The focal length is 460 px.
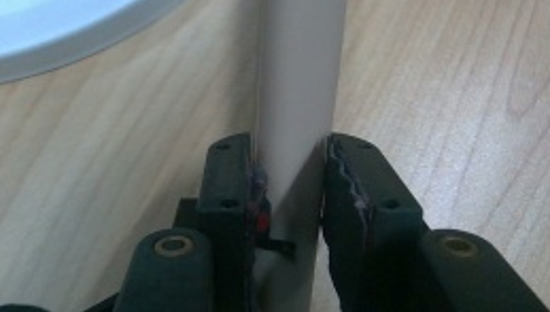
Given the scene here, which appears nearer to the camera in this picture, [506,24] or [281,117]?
[281,117]

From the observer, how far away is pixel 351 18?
0.138m

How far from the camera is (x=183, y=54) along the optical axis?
12.9 cm

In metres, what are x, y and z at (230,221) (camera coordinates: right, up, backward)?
(-0.007, -0.011, -0.074)

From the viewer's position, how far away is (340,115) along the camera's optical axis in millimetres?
130

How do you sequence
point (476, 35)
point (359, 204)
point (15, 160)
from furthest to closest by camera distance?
1. point (476, 35)
2. point (15, 160)
3. point (359, 204)

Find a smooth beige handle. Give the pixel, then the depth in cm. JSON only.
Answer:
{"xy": [302, 64], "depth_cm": 9.5}

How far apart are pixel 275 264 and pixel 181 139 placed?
1.88 inches

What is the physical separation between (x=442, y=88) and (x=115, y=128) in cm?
9.2

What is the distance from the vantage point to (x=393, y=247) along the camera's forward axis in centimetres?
7.5

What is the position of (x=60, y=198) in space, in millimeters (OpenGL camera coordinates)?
(-55, -11, -115)

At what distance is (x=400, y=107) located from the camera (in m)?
0.132

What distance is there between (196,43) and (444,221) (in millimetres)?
84

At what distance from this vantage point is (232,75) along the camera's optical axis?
129 millimetres

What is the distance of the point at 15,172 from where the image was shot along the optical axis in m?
0.116

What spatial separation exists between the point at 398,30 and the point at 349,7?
0.016 meters

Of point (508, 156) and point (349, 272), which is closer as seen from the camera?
point (349, 272)

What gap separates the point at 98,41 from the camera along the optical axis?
122 millimetres
